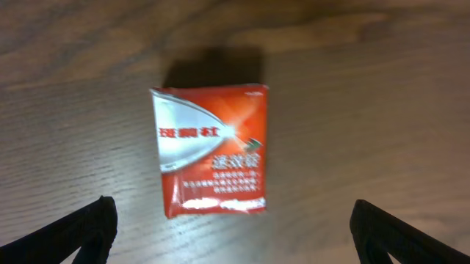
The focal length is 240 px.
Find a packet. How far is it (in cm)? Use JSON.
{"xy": [211, 117], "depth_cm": 14.3}
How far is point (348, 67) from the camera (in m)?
0.179
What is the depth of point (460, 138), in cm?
20.6
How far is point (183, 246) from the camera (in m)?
0.206
